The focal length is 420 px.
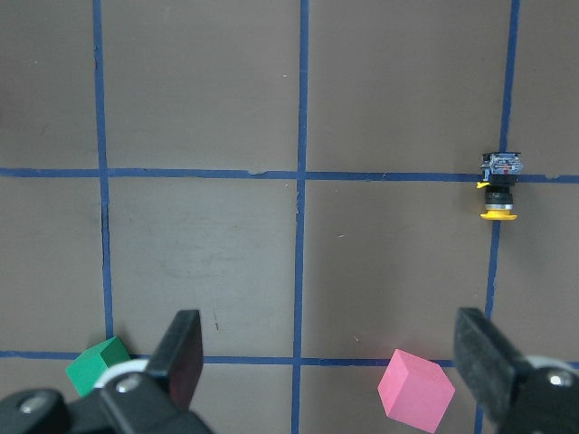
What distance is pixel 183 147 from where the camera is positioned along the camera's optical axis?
0.503 m

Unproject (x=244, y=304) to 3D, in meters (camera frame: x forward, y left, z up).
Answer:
(0.529, 0.065, -0.111)

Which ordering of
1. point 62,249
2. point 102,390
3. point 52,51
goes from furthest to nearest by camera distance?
point 62,249
point 52,51
point 102,390

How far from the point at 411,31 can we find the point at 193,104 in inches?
10.44

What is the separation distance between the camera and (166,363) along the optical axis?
0.111 m

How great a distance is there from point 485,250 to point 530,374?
0.448 meters

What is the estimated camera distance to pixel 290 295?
52.7cm

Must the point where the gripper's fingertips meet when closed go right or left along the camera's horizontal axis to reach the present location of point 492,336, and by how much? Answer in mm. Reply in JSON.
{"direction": "right", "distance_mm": 44}

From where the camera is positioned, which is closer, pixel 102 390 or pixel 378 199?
pixel 102 390

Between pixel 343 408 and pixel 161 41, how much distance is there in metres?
0.503

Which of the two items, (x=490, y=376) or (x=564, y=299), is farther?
(x=564, y=299)

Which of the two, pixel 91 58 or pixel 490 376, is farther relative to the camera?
pixel 91 58

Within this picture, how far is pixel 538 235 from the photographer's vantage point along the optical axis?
51.6 cm

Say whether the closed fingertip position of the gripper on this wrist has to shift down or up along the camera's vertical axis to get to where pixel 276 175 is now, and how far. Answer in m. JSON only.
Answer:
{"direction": "up", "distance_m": 0.086}

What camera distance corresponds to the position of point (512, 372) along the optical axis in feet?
0.351

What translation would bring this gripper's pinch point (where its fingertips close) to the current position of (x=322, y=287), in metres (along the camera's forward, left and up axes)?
(0.366, -0.021, -0.051)

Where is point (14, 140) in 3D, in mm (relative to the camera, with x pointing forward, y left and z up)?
(502, 337, 90)

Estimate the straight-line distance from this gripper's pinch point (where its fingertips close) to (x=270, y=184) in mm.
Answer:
360

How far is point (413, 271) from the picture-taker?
1.712 feet

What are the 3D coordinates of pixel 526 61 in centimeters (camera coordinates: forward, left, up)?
(48.7, -26.6, 17.9)

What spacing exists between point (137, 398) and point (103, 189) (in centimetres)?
46.6

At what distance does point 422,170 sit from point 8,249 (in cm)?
51.6

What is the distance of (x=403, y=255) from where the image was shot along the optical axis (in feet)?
1.703

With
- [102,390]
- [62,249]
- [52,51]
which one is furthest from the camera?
[62,249]

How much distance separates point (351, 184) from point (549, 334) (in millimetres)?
316

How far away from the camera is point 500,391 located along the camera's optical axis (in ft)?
0.364

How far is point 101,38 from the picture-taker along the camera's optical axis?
48.6 cm
